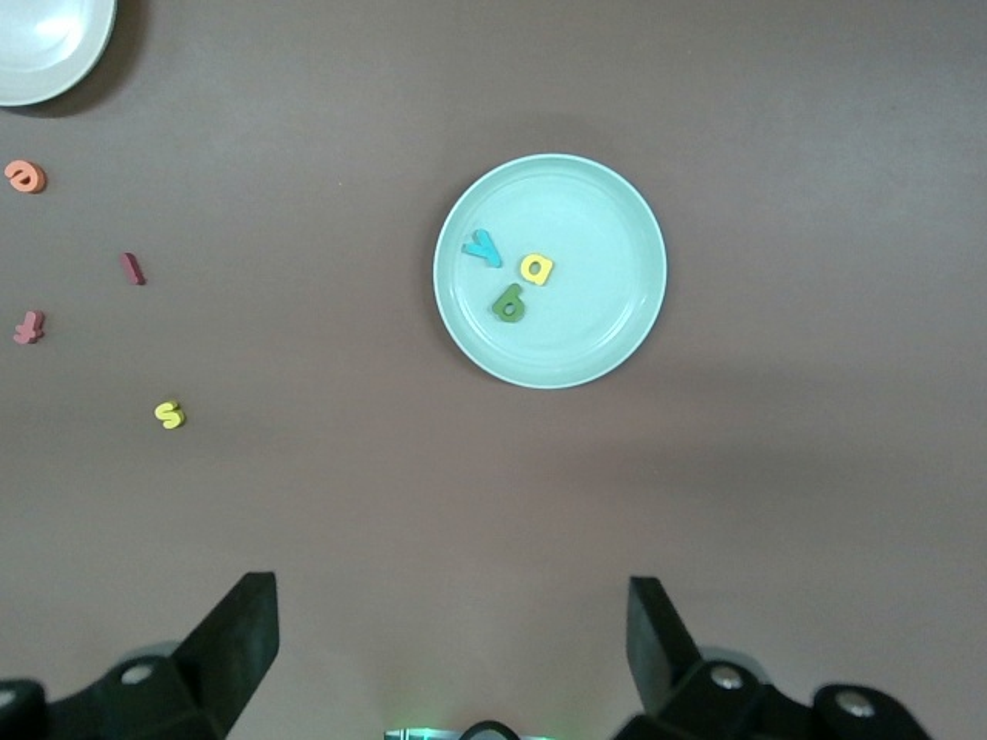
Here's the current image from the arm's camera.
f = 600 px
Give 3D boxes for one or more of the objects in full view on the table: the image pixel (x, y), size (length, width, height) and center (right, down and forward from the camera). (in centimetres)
- turquoise plate: [549, 272], [19.4, 19.3, 2.2], [4.8, -8.3, 52.1] cm

